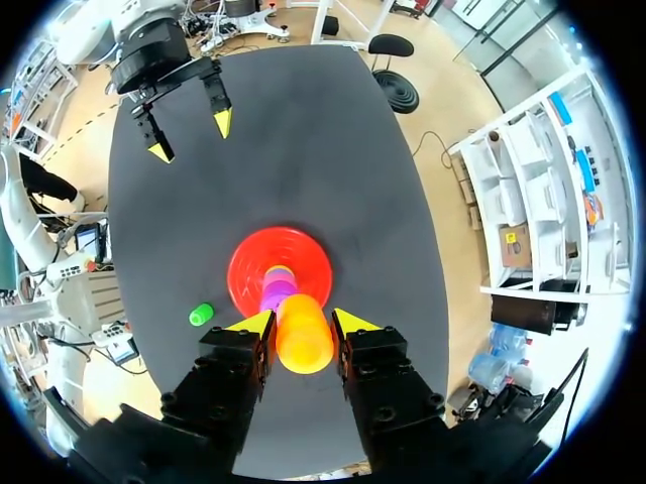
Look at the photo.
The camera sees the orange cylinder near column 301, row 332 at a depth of 108 mm.
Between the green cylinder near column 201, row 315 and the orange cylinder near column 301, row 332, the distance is 247 mm.
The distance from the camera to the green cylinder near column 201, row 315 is 281 mm.
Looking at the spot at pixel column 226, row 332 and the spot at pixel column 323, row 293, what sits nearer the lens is the spot at pixel column 226, row 332.
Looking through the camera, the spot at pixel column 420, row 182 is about 392 mm away.
